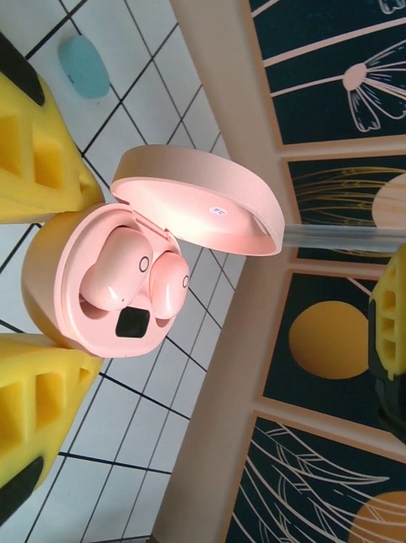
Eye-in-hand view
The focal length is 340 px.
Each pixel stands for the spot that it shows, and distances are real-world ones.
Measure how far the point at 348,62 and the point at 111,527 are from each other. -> 30.7 inches.
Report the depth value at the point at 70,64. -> 13.5 inches.
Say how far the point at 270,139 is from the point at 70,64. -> 16.7 inches.
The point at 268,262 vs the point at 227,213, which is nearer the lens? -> The point at 227,213.
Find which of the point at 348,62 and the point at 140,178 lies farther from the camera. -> The point at 348,62.
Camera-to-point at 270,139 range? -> 26.1 inches.
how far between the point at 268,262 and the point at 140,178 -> 32.6 inches.
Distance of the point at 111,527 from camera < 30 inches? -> Yes.
